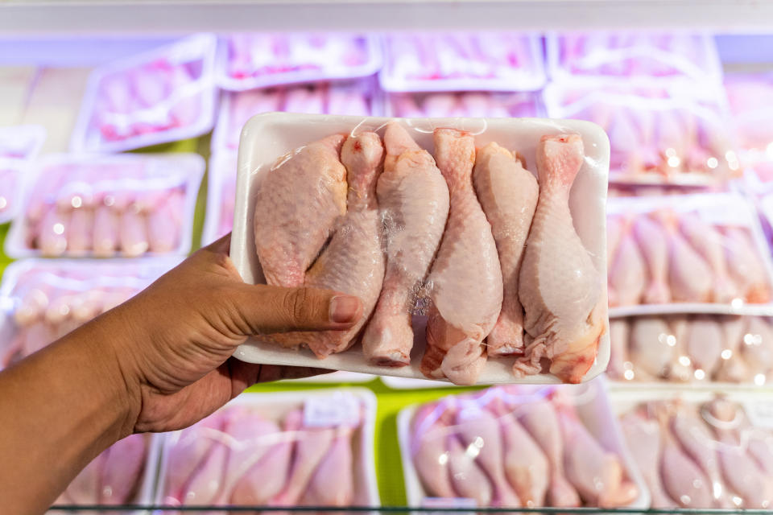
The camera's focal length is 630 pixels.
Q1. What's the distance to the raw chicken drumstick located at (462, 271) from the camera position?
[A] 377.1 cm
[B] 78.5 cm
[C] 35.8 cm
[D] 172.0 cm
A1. [C]

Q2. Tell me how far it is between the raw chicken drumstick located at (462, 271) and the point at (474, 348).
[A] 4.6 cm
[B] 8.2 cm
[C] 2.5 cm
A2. [A]

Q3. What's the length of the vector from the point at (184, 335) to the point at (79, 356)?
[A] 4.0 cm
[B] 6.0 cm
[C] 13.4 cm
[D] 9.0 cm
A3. [B]

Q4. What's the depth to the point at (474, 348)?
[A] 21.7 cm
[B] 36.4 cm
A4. [B]

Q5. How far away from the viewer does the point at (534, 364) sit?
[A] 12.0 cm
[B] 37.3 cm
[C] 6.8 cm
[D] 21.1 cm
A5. [B]

